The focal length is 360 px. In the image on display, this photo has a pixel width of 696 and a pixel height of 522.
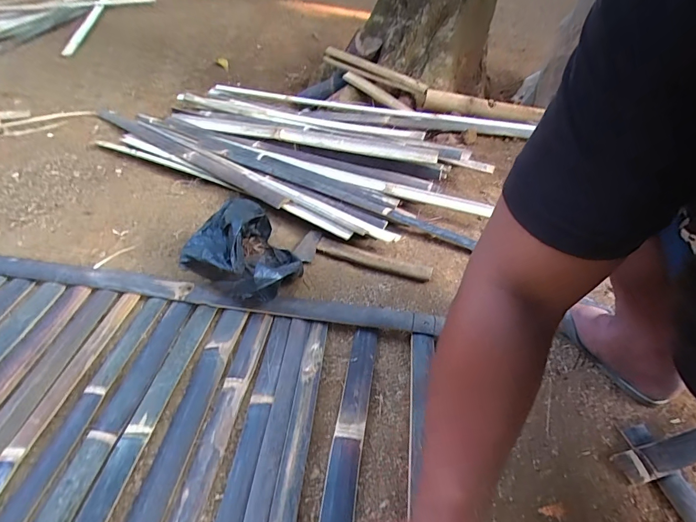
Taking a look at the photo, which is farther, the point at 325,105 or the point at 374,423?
the point at 325,105

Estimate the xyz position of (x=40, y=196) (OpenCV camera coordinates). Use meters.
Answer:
(-0.732, -0.154, 0.852)

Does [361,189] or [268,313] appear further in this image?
[361,189]

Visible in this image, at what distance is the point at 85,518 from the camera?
16.12 inches

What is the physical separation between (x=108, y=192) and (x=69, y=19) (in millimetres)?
1826

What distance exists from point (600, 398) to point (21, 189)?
4.179ft

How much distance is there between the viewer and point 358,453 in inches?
18.54

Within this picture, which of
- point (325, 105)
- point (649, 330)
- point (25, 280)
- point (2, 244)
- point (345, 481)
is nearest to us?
point (345, 481)

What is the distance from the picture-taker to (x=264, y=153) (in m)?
1.005

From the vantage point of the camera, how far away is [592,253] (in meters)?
0.234

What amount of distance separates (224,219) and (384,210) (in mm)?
389

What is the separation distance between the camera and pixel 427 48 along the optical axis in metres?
1.290

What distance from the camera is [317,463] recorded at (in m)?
0.473

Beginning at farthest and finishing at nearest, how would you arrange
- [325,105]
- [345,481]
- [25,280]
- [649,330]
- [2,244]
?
1. [325,105]
2. [2,244]
3. [25,280]
4. [649,330]
5. [345,481]

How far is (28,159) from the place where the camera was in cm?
94.8

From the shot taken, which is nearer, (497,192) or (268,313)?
(268,313)

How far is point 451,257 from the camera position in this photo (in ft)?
2.526

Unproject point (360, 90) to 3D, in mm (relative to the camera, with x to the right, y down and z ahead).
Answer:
(44, -609, 1277)

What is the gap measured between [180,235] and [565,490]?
0.786m

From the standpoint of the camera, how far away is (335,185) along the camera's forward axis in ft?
2.999

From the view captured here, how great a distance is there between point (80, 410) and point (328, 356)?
13.85 inches

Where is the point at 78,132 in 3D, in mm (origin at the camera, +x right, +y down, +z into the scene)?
(-805, -384, 1073)

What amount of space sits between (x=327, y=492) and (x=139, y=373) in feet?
1.058
